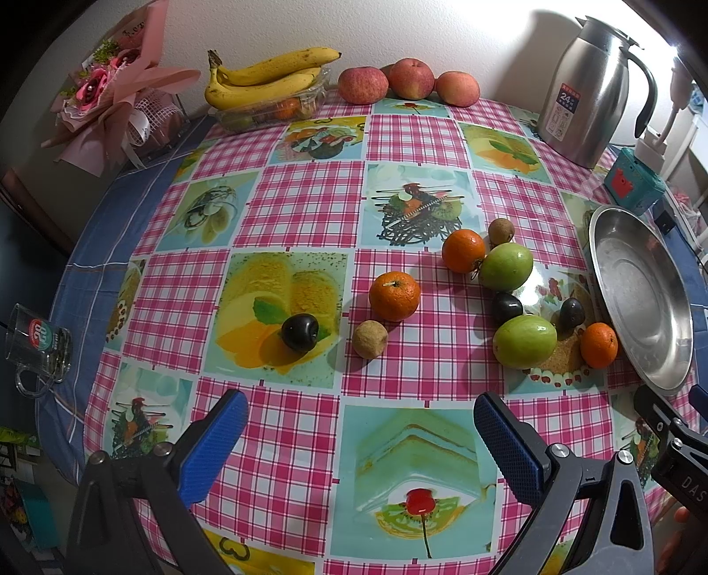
Q1. From this vantage point, how far off is the point at <299, 229>? Give it in centimeters.
A1. Approximately 24.7 centimeters

Q2. The point at <407, 164> nearer to the lens than the point at <492, 406>? Reply YES or NO.
A2. NO

Q3. Report the depth value at the point at <209, 338>. Give it in centimeters.
A3. Approximately 21.2 centimeters

